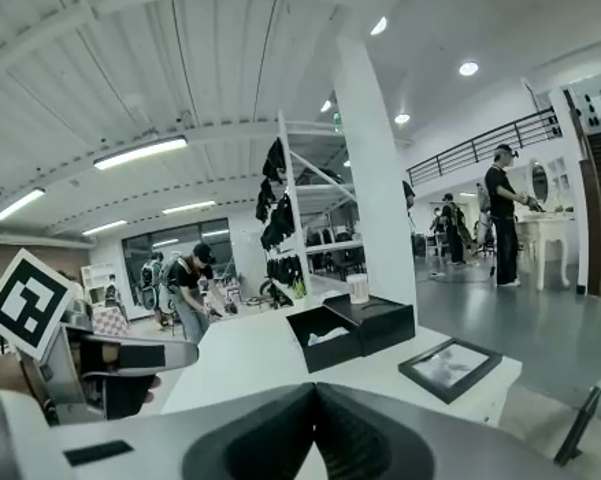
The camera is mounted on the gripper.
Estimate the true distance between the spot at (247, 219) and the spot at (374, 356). ~4.92 metres
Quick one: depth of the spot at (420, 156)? ~5.84 metres
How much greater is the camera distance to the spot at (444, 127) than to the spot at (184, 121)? ~2.60 metres
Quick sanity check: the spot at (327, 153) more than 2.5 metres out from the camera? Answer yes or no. no
